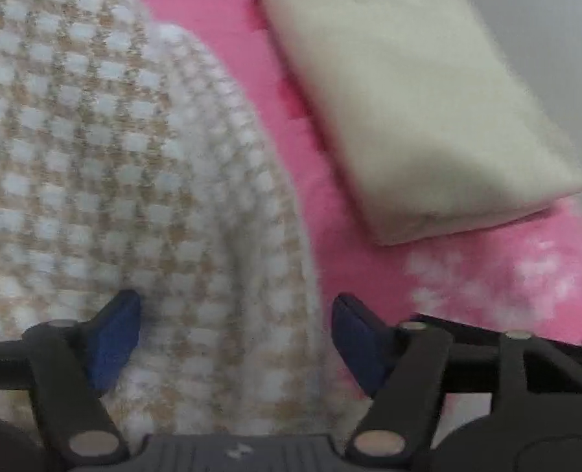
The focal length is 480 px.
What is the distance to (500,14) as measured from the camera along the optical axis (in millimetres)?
1217

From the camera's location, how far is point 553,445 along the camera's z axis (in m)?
0.06

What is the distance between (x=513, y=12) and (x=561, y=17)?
0.509 ft

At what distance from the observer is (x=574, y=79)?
107.8 centimetres

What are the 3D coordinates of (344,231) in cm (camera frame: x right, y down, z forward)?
(2.9, -0.2, 27.0)

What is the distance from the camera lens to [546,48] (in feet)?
3.69

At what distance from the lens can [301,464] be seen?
6.3 centimetres

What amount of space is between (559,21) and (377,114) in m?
1.13

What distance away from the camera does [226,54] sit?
0.29 m

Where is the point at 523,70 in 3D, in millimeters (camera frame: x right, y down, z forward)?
(642, -430, 1203)

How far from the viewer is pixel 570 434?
6.5cm

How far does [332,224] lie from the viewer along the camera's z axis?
268mm

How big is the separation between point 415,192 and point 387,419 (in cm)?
20.5
